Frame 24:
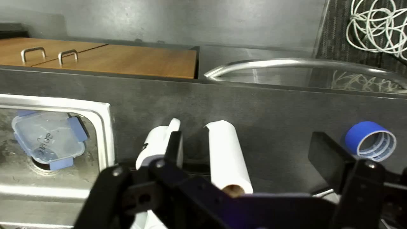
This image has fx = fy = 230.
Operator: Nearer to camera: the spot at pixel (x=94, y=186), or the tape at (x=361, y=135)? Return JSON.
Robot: {"result": "spot at pixel (x=94, y=186)"}
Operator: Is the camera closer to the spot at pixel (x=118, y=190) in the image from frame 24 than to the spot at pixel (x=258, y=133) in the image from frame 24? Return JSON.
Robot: {"result": true}
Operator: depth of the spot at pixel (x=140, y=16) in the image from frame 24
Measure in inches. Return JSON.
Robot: {"result_in": 50.6}
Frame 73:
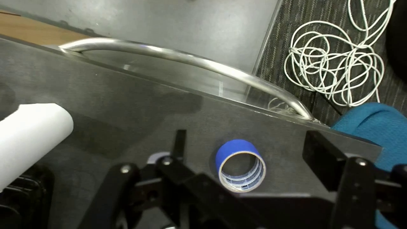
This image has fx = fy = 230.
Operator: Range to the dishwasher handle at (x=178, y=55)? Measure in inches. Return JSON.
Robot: {"result_in": 18.9}
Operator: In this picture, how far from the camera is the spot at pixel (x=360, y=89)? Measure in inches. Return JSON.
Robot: {"result_in": 52.8}
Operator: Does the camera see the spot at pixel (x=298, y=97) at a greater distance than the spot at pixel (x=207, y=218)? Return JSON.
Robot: {"result": true}
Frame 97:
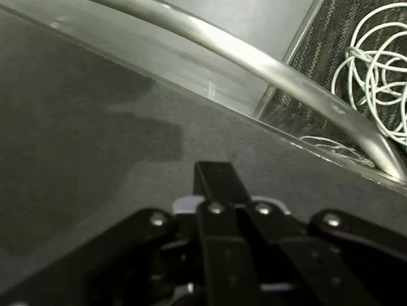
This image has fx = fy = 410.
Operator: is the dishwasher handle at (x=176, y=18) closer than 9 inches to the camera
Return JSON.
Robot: {"result": false}
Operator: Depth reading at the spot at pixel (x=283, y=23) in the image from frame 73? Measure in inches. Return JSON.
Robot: {"result_in": 48.8}
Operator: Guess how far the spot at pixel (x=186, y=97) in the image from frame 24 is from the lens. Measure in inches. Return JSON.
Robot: {"result_in": 20.7}
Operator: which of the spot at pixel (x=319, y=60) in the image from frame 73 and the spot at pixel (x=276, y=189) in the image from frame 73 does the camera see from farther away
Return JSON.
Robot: {"result": "spot at pixel (x=319, y=60) in the image from frame 73"}
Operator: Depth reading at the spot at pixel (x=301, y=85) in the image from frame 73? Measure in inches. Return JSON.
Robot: {"result_in": 51.6}
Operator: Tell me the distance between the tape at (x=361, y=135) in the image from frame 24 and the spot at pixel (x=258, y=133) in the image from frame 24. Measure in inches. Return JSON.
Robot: {"result_in": 8.9}
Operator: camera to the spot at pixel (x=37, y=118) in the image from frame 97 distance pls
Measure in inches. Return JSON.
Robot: {"result_in": 12.2}
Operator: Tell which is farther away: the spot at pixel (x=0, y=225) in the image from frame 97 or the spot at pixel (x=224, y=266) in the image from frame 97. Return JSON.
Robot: {"result": "spot at pixel (x=0, y=225) in the image from frame 97"}
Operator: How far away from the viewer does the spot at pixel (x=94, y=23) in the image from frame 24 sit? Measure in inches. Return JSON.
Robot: {"result_in": 51.0}
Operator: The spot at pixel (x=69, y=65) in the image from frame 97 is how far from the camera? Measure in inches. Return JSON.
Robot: {"result_in": 11.9}
